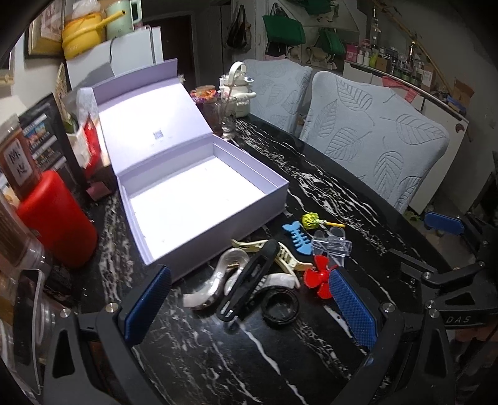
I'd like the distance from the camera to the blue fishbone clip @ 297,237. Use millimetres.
266
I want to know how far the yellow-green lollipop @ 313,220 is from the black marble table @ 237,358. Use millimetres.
210
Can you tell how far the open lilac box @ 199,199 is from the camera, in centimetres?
32.5
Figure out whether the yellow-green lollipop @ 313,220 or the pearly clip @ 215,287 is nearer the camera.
pearly clip
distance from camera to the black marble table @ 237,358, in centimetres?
16.4
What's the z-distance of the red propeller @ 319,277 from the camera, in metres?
0.201
